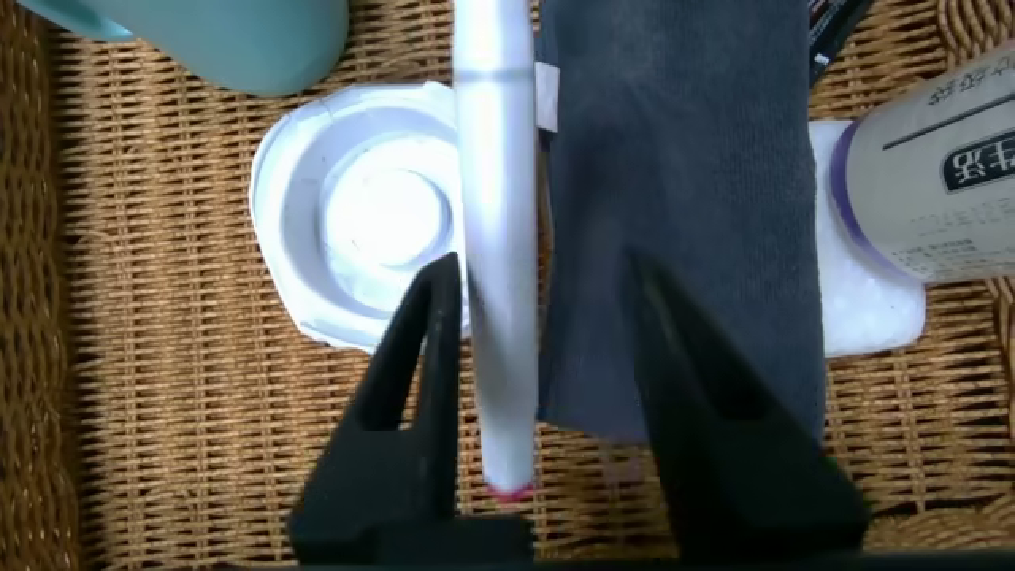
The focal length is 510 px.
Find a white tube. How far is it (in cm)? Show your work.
Position in the image: (494, 238)
Edge pixels: (467, 246), (537, 243)
Size in pixels = sqrt((537 - 467)^2 + (246 - 243)^2) = 70 px
Actual size ≈ 1.5 cm
Distance = focal length * actual size / size in pixels = 510 * 1.5 / 70 = 10.9 cm
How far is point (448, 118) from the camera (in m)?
0.182
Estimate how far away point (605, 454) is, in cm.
20.4
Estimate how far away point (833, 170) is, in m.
0.171
